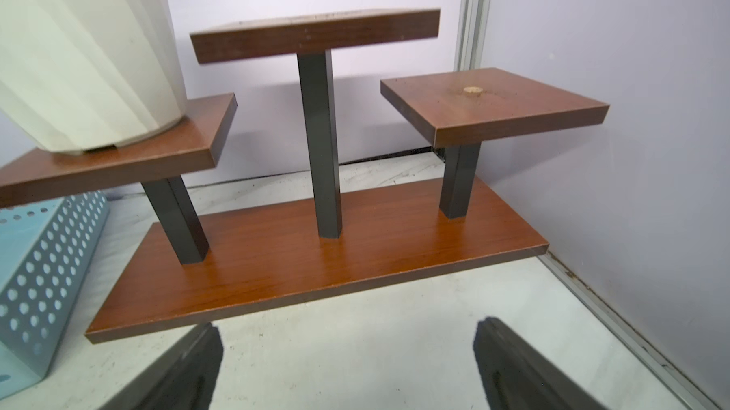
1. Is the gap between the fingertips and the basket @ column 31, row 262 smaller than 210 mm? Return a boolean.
False
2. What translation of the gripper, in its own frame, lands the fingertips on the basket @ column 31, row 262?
282 mm to the left, 84 mm down and 122 mm forward
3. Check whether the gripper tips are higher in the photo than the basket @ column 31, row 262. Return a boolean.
False
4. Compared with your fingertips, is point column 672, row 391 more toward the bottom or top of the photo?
Bottom
